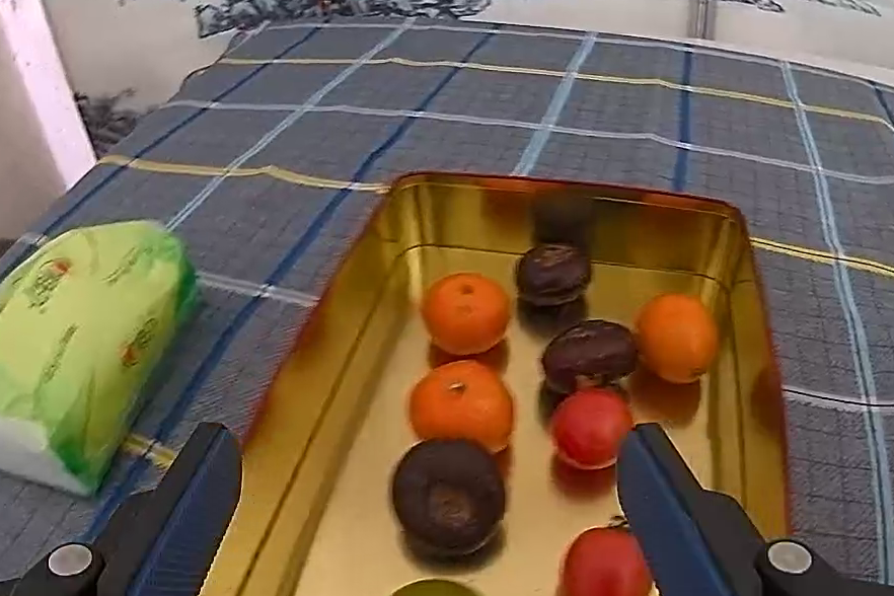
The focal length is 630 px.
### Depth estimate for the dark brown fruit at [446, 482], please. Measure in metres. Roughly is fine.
approximately 0.20 meters

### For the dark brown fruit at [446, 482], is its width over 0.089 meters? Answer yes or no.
no

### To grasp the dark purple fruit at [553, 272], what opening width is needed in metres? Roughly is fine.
approximately 0.04 meters

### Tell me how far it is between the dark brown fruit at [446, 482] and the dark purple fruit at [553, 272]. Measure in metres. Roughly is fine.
approximately 0.12 meters

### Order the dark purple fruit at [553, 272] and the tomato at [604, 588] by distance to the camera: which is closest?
the tomato

